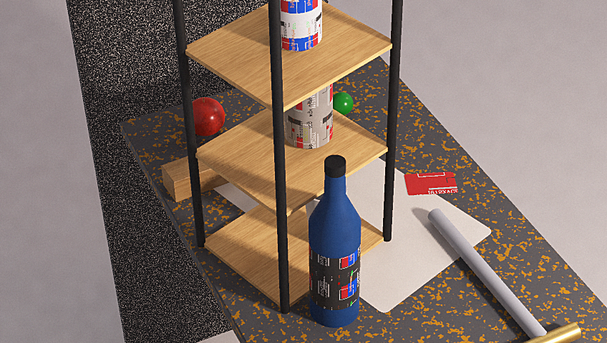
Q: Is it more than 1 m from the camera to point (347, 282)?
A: yes
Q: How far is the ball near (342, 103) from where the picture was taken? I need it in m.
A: 2.16 m
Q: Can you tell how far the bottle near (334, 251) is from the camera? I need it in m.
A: 1.69 m
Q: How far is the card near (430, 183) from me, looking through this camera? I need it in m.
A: 2.04 m
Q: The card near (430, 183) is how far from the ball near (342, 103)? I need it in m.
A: 0.24 m
